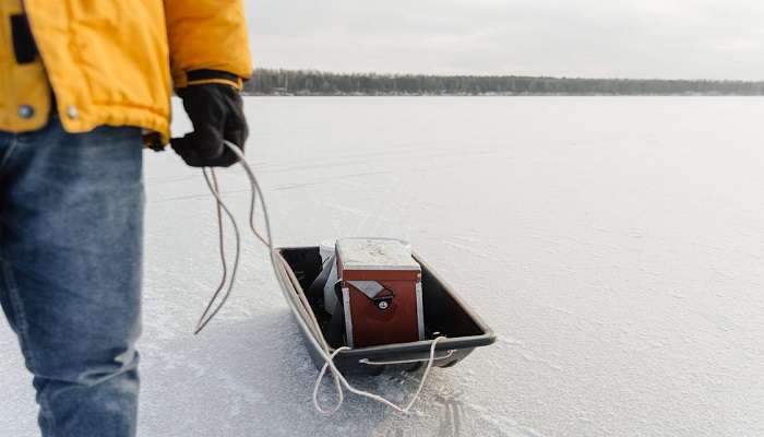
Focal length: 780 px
Query: What depth does the camera see the jacket cuff at x=213, y=78 at?
(A) 0.76 metres (B) 1.47 metres
Result: (B) 1.47 metres
Query: The sled handle at x=407, y=361 — depth?
(A) 3.83 metres (B) 1.91 metres
Result: (B) 1.91 metres
Query: Range to the tackle box lid at x=375, y=255?
(A) 2.16 metres (B) 1.18 metres (C) 3.94 metres (D) 7.20 metres
Result: (A) 2.16 metres
Query: Is the gap between the camera and the black glove at x=212, y=125 smaller than 0.92 metres?
(A) No (B) Yes
Result: (A) No
